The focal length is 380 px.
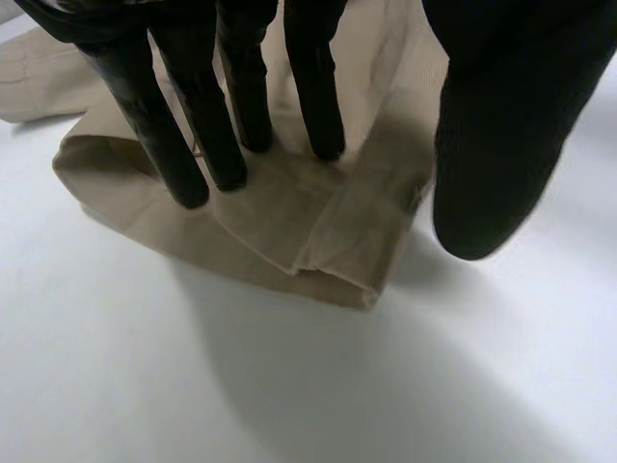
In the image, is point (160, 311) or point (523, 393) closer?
point (523, 393)

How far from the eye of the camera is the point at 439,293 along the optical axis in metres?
0.133

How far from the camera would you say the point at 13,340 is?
0.159 m

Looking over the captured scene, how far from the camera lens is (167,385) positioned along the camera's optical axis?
0.135 meters

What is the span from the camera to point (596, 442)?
0.340ft

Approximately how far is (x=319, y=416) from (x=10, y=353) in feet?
0.435

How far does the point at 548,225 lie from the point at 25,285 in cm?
22.6

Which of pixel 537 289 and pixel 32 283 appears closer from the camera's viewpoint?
pixel 537 289

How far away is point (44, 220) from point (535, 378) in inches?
9.14

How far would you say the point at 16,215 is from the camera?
20.6 centimetres

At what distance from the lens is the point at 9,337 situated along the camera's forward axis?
0.526 ft

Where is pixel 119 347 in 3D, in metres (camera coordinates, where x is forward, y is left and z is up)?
(0.148, 0.075, -0.044)

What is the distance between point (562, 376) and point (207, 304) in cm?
12.4

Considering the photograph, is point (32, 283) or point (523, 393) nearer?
point (523, 393)

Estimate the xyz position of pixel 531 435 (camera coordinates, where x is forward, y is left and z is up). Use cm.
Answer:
(10.7, -6.3, -5.7)

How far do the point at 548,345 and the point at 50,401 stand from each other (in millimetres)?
176

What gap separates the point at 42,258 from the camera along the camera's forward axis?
0.183 meters

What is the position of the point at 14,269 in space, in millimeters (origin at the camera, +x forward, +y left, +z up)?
(182, 143, -17)

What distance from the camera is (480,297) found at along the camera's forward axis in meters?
0.130

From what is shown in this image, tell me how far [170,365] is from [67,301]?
0.063m

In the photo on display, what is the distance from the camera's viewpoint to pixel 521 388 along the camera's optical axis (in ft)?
0.373
